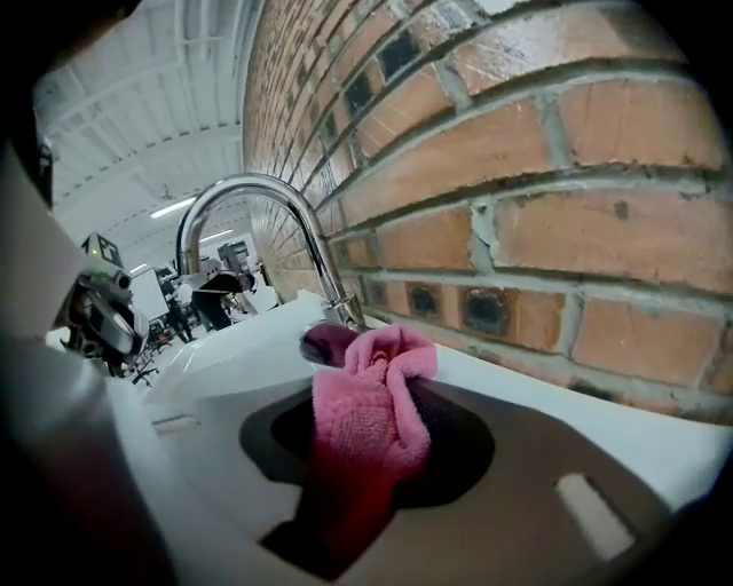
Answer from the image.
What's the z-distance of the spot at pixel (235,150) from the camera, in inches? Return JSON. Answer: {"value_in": 69.9}
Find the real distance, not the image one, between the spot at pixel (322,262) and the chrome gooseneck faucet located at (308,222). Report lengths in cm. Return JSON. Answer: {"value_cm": 4.3}
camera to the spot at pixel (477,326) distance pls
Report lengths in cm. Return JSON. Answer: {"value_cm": 13.4}
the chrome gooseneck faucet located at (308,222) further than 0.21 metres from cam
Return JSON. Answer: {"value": false}
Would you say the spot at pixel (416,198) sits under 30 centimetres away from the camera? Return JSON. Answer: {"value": true}
